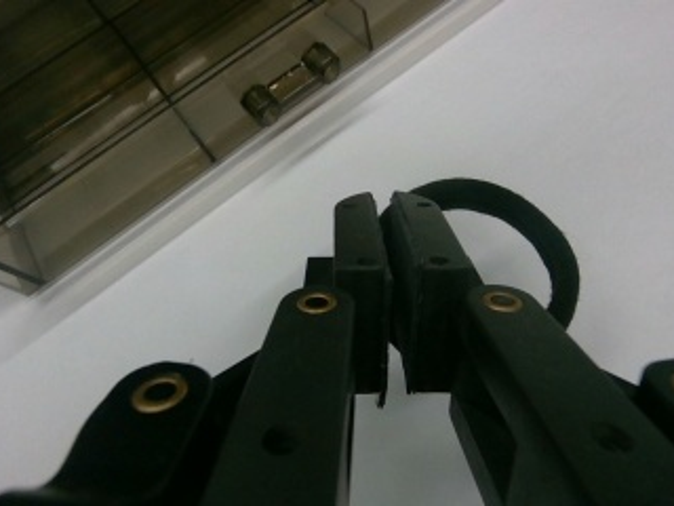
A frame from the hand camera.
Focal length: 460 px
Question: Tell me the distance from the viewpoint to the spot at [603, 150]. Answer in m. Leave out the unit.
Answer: 0.137

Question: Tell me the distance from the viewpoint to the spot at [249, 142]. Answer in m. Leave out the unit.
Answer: 0.166

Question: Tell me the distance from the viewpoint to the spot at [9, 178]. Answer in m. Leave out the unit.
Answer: 0.183

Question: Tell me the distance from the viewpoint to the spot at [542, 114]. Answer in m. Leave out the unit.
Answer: 0.147

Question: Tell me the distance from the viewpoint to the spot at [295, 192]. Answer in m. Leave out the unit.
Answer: 0.155

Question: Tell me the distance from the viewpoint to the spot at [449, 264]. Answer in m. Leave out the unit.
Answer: 0.078

